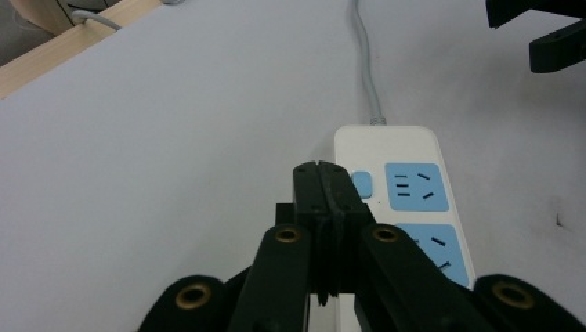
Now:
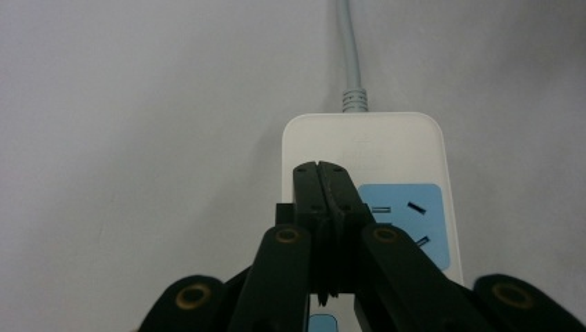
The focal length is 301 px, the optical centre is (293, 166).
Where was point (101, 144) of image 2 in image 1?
[198, 149]
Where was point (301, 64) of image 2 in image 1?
[339, 108]
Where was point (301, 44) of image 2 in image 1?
[338, 97]
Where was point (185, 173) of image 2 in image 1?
[258, 169]
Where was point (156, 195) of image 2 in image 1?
[236, 181]
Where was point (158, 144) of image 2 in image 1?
[239, 150]
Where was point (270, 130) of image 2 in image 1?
[318, 145]
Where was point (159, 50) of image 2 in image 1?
[242, 97]
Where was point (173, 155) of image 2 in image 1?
[249, 157]
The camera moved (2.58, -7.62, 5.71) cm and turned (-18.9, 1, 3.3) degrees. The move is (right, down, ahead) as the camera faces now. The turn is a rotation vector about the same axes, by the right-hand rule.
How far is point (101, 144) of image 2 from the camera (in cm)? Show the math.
Match in image 1: (198, 149)
Lens distortion: small
Without the rotation = (198, 149) rotated by (18.9, -1, -3.3) degrees = (181, 50)
Parallax in y = 50 - 144 = -94 px
Pixels from centre = 50 - 166 = -116 px
Depth = (focal length * move down - pixels from centre * move ahead) / parallax = (301 * (-7.62) - (-116) * 5.71) / (-94) = (-2293.62 - (-662.36)) / (-94) = -1631.26 / (-94) = 17.4 cm
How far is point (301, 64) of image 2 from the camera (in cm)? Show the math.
Match in image 1: (339, 108)
Lens distortion: small
Without the rotation = (339, 108) rotated by (18.9, -1, -3.3) degrees = (332, -9)
Parallax in y = -9 - 64 = -73 px
Pixels from centre = -9 - 166 = -175 px
Depth = (focal length * move down - pixels from centre * move ahead) / parallax = (301 * (-7.62) - (-175) * 5.71) / (-73) = (-2293.62 - (-999.25)) / (-73) = -1294.37 / (-73) = 17.7 cm
